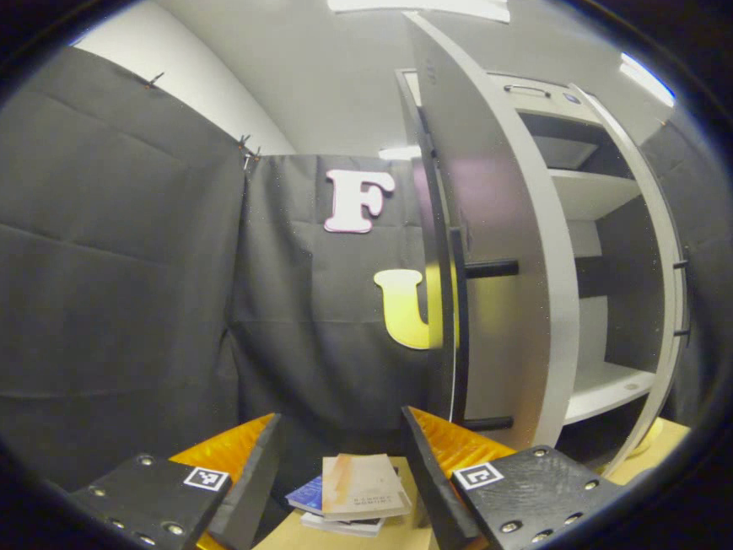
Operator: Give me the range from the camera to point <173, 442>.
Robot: The camera is 447 mm from point <173, 442>.
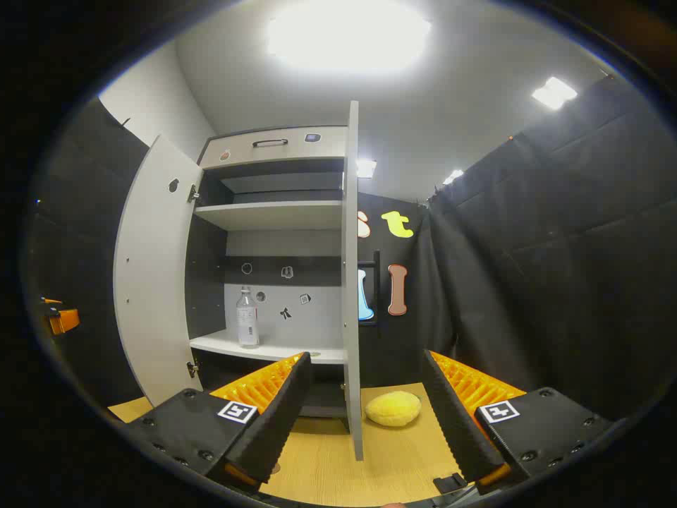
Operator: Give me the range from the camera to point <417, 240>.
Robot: The camera is 1477 mm from point <417, 240>.
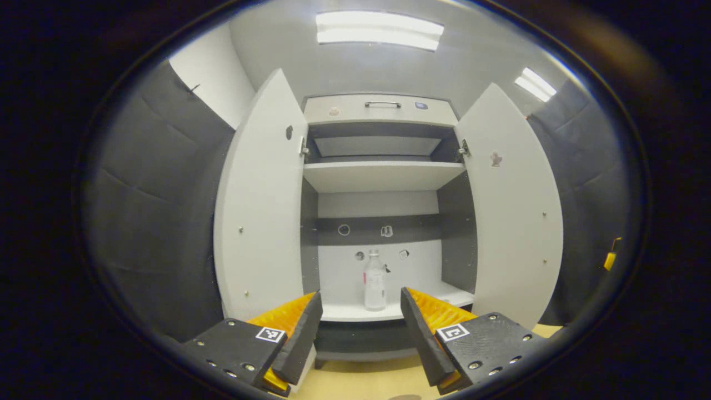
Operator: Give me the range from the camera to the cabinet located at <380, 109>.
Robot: The camera is 495 mm from the cabinet located at <380, 109>.
